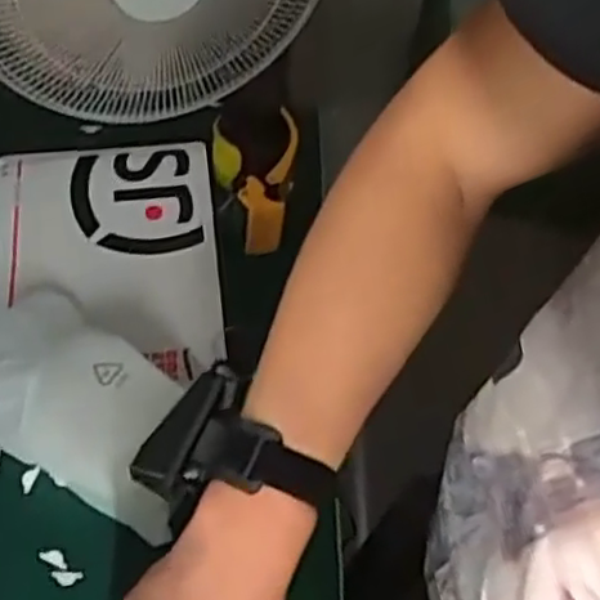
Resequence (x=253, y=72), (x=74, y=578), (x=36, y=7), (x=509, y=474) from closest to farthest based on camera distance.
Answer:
1. (x=509, y=474)
2. (x=74, y=578)
3. (x=36, y=7)
4. (x=253, y=72)

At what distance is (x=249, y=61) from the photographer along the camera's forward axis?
3.092ft

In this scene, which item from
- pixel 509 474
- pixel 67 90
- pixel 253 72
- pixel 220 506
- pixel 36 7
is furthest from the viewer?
pixel 253 72

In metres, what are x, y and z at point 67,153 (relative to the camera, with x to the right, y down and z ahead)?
(-0.265, -0.167, 0.951)

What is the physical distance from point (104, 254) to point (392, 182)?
508 millimetres

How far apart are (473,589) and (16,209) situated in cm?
65.7

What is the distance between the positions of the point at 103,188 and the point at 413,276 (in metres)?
0.553

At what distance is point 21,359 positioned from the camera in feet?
2.411

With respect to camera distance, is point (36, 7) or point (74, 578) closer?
point (74, 578)

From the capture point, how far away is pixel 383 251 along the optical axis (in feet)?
1.492

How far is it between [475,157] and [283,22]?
21.98 inches

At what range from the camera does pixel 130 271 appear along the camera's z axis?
0.878 metres

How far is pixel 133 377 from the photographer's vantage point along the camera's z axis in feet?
2.384

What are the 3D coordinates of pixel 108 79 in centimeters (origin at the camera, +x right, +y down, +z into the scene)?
(-20.1, -23.3, 87.8)

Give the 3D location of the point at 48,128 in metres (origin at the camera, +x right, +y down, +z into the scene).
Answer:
(-0.295, -0.202, 0.975)

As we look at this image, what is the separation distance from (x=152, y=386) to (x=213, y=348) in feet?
0.351

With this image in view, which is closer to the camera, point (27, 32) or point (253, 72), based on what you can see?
point (27, 32)

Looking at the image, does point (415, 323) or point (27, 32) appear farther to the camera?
point (27, 32)

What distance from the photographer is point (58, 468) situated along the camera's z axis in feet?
2.383

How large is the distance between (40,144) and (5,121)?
5.1cm

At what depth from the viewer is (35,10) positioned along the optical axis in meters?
0.782

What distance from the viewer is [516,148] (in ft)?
1.371

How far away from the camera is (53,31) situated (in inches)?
31.58
